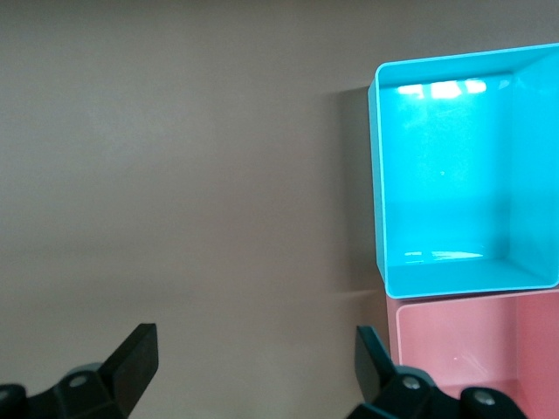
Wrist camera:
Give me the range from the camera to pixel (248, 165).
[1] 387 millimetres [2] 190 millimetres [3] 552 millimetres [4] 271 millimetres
[3] 552 millimetres
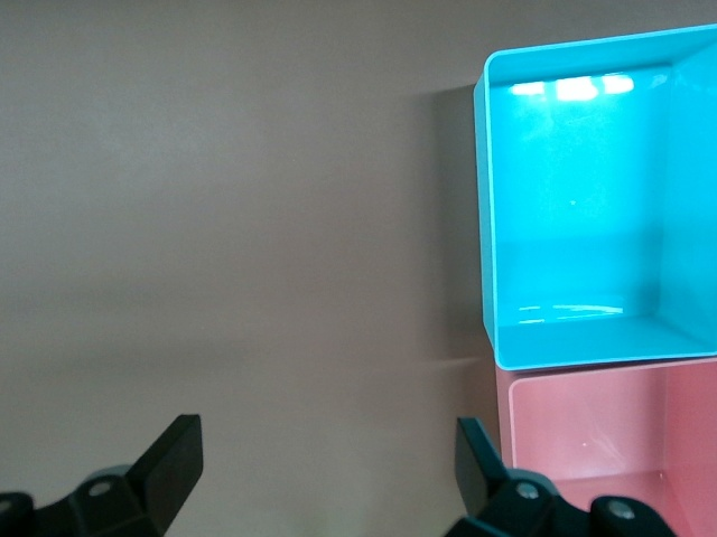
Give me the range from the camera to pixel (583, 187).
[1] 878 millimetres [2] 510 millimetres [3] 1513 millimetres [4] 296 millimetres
[2] 510 millimetres
